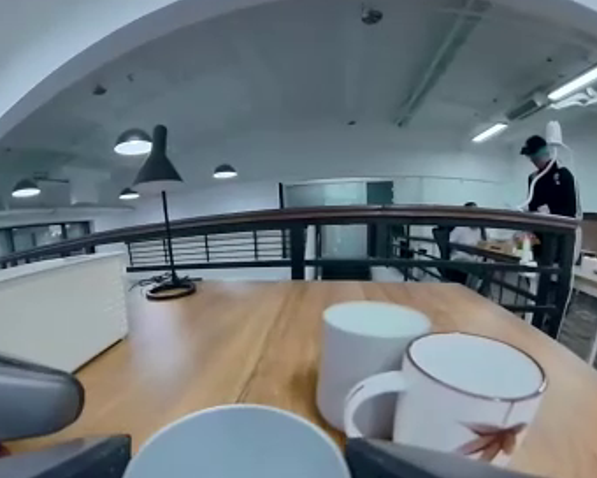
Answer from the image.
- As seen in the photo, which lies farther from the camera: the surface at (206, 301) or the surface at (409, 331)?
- The surface at (206, 301)
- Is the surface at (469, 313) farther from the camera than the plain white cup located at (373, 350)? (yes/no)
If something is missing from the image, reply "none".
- Yes
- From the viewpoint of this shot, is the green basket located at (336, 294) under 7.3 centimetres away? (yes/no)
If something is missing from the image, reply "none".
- none
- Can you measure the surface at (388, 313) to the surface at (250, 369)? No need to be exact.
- 17 centimetres
